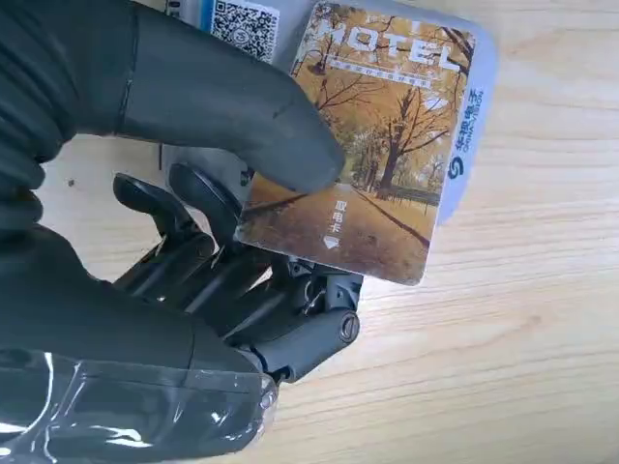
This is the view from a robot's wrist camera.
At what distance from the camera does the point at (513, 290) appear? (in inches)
About 9.4 inches.
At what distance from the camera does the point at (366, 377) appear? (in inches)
About 9.6 inches.
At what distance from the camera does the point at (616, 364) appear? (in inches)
About 11.2 inches.
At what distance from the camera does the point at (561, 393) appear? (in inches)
About 11.2 inches.
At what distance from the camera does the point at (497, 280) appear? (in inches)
About 9.2 inches.
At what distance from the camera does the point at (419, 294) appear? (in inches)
About 8.9 inches.
